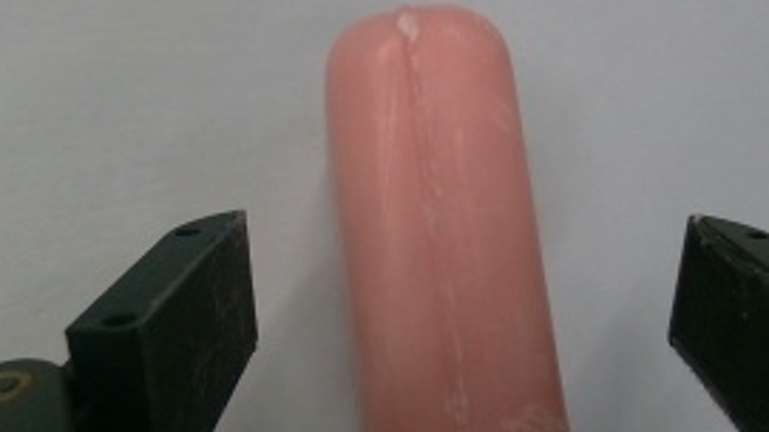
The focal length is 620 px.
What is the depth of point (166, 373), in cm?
7.6
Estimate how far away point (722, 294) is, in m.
0.093
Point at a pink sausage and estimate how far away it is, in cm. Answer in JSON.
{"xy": [461, 393], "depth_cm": 8.3}
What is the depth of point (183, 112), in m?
0.138
